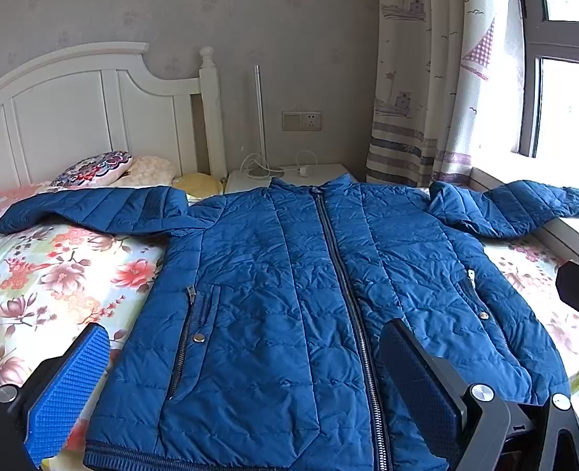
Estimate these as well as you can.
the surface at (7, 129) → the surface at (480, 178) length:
204.0 centimetres
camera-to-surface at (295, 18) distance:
117.1 centimetres
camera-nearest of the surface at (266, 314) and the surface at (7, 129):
the surface at (266, 314)
